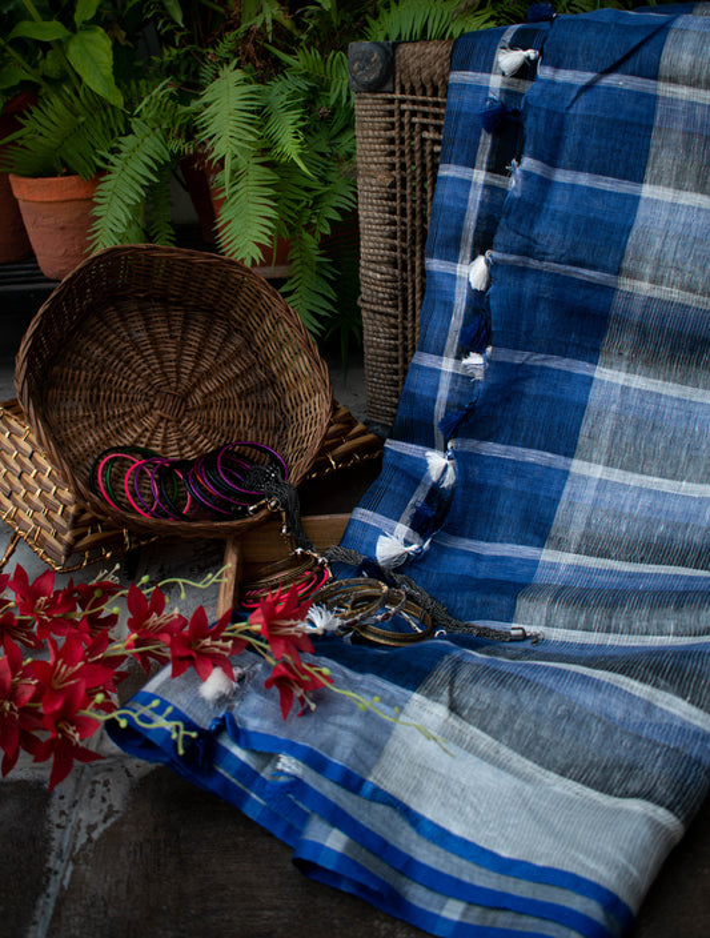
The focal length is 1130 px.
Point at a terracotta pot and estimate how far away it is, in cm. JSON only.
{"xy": [56, 219], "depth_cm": 123.7}
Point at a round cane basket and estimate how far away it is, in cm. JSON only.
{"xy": [171, 371], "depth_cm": 106.6}
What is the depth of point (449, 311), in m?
0.94
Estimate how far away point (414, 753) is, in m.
0.71
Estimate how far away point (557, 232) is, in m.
0.87
